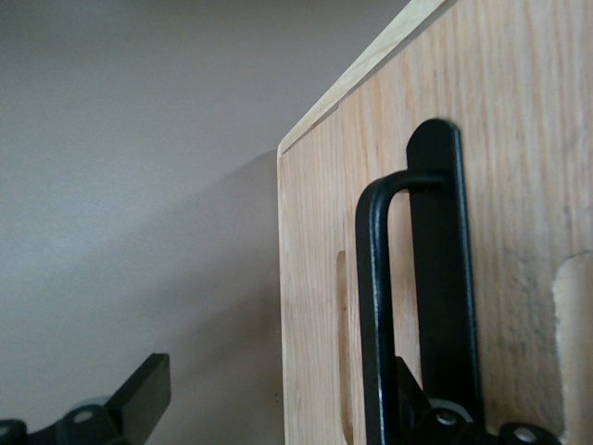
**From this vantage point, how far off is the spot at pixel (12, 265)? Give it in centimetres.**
Approximately 29.9 cm.

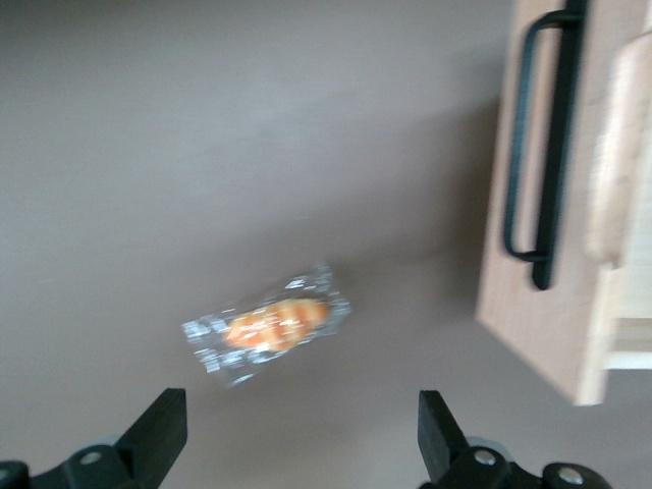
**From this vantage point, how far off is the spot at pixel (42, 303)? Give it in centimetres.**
Approximately 50.2 cm.

